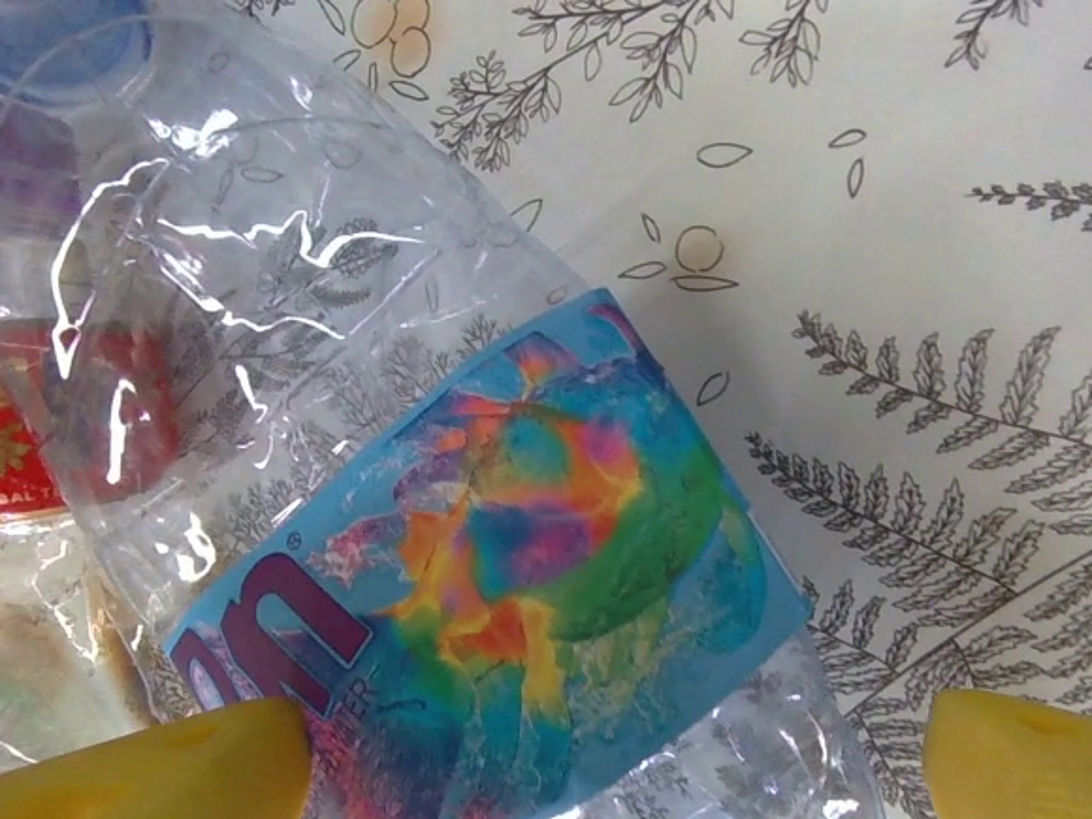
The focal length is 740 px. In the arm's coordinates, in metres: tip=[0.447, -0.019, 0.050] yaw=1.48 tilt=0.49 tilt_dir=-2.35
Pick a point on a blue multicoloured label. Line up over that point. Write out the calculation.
Blue multicoloured label: pixel (490, 546)
Spot straight below the gripper: (617, 731)
Offset right in the picture ~ -0.009 m
Offset up in the picture ~ 0.027 m
Picture right, in the arm's axes = (cos(yaw), sin(yaw)) = (cos(1.48), sin(1.48)) = (0.091, 0.996)
Picture up, in the arm's axes = (-sin(yaw), cos(yaw)) = (-0.996, 0.091)
Move = offset right * picture right + offset up * picture up = -0.009 * (0.091, 0.996) + 0.027 * (-0.996, 0.091) = (-0.028, -0.007) m
Target = tip + move = (0.447, -0.019) + (-0.028, -0.007) = (0.419, -0.026) m
Length of the move = sqrt((-0.028)**2 + (-0.007)**2) = 0.029 m
Lined up to begin with (within 0.02 m)? 0.029 >= 0.02, so no
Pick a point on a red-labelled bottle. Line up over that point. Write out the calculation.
Red-labelled bottle: pixel (38, 443)
Spot straight below the gripper: (617, 731)
Offset right in the picture ~ -0.135 m
Offset up in the picture ~ 0.032 m
Picture right, in the arm's axes = (cos(yaw), sin(yaw)) = (cos(1.48), sin(1.48)) = (0.091, 0.996)
Picture up, in the arm's axes = (-sin(yaw), cos(yaw)) = (-0.996, 0.091)
Move = offset right * picture right + offset up * picture up = -0.135 * (0.091, 0.996) + 0.032 * (-0.996, 0.091) = (-0.044, -0.132) m
Target = tip + move = (0.447, -0.019) + (-0.044, -0.132) = (0.403, -0.151) m
Length of the move = sqrt((-0.044)**2 + (-0.132)**2) = 0.139 m
Lined up to begin with (within 0.02 m)? 0.139 >= 0.02, so no
